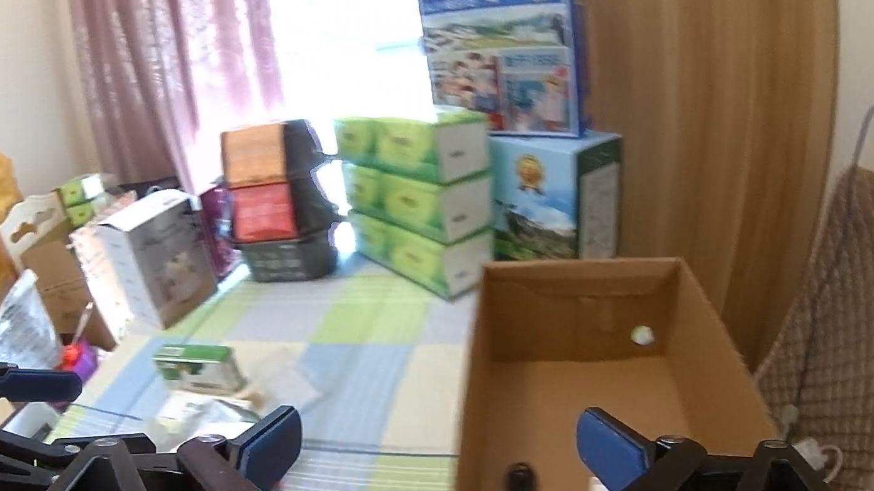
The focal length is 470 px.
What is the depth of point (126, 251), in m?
0.607
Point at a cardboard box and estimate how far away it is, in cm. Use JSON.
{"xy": [554, 189], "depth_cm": 59.2}
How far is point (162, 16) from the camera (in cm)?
128.6
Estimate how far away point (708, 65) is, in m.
0.601
